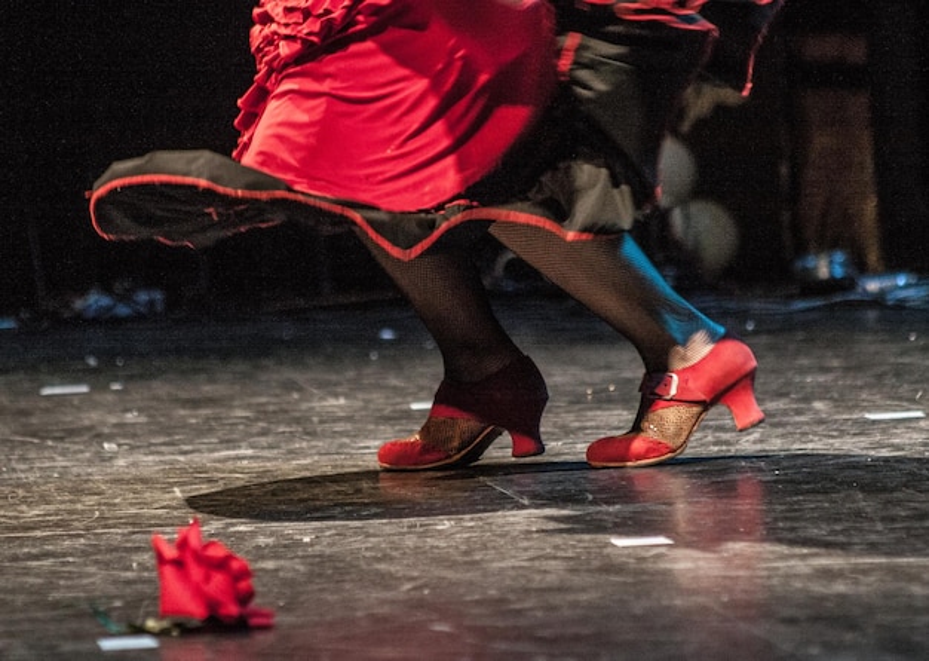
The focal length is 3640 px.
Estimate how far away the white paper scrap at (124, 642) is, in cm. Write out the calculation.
Edges: (97, 644), (159, 641)
Actual size ≈ 6.2 cm
Size in the image = √((159 − 97)² + (644 − 641)²) = 62 px
Distance = focal length × actual size / size in the image = 3640 × 6.2 / 62 = 364.0 cm
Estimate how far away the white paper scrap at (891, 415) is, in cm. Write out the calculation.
Edges: (863, 417), (925, 414)
Actual size ≈ 8.2 cm
Size in the image = √((925 − 863)² + (417 − 414)²) = 62 px
Distance = focal length × actual size / size in the image = 3640 × 8.2 / 62 = 481.4 cm
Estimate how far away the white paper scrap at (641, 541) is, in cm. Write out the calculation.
Edges: (610, 542), (672, 540)
Actual size ≈ 6.7 cm
Size in the image = √((672 − 610)² + (542 − 540)²) = 62 px
Distance = focal length × actual size / size in the image = 3640 × 6.7 / 62 = 393.4 cm
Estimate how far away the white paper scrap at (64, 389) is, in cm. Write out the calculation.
Edges: (39, 391), (90, 388)
Actual size ≈ 7.9 cm
Size in the image = √((90 − 39)² + (391 − 388)²) = 51 px
Distance = focal length × actual size / size in the image = 3640 × 7.9 / 51 = 563.8 cm
